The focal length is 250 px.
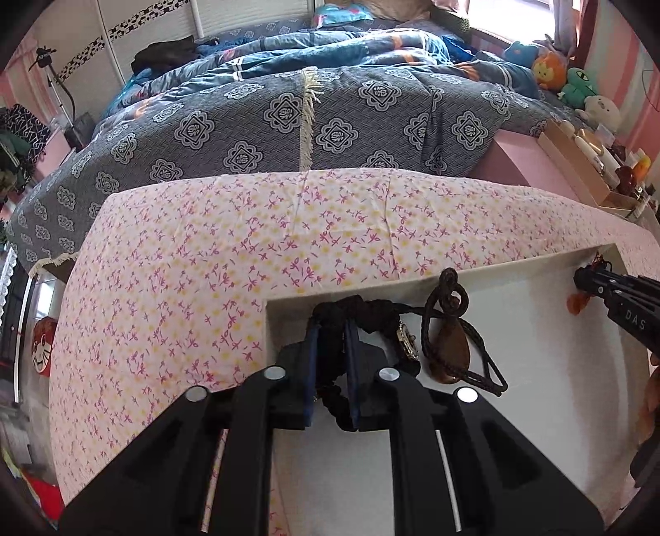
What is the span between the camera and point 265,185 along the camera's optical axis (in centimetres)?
20.0

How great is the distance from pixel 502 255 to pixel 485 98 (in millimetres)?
448

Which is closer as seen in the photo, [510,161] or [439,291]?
[439,291]

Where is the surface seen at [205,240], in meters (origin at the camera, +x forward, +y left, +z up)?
(0.176, 0.094, 0.017)

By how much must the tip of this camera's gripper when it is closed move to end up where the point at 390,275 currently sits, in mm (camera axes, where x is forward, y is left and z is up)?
(30, -39, 27)

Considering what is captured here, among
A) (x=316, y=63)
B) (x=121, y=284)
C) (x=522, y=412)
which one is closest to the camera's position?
(x=522, y=412)

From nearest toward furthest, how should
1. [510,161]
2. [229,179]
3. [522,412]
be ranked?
[522,412] → [229,179] → [510,161]

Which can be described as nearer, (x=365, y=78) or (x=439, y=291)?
(x=439, y=291)

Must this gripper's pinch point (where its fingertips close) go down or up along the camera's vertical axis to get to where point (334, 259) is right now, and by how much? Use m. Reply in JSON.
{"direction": "up", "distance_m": 0.037}

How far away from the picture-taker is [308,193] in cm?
19.5

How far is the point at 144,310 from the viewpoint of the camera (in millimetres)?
149

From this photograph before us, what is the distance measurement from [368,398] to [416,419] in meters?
0.017

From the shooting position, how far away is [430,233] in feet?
0.575

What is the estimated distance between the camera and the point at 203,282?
15.9 centimetres

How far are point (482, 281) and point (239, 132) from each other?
0.449 meters

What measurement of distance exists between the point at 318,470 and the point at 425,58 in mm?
1205

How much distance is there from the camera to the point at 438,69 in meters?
0.519

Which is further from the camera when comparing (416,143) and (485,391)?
(416,143)

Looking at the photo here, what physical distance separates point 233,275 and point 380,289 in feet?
0.318

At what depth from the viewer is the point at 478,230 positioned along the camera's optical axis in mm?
178

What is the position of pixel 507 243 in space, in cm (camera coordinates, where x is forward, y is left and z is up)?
(17.2, -14.5, 1.6)

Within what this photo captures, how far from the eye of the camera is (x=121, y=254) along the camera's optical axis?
17.4 cm

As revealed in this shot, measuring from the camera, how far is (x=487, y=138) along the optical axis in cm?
40.8

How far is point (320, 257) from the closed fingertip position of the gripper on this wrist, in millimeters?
53

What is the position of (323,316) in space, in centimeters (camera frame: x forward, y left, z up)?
(11.5, 0.3, -2.4)

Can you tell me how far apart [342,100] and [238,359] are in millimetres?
432

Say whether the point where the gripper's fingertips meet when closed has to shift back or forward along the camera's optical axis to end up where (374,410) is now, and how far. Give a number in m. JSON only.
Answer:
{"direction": "back", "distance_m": 0.068}
